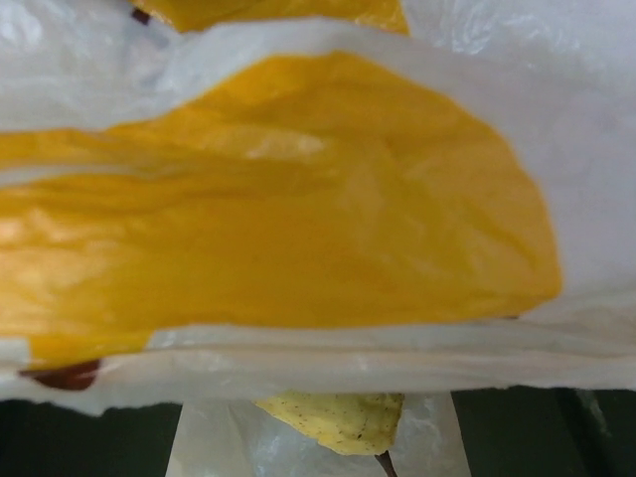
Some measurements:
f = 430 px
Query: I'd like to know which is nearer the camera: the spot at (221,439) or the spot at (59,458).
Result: the spot at (59,458)
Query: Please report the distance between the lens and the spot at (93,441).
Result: 79mm
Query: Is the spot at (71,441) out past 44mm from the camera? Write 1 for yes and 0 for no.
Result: 1
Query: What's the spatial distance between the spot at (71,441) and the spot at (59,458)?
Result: 3mm
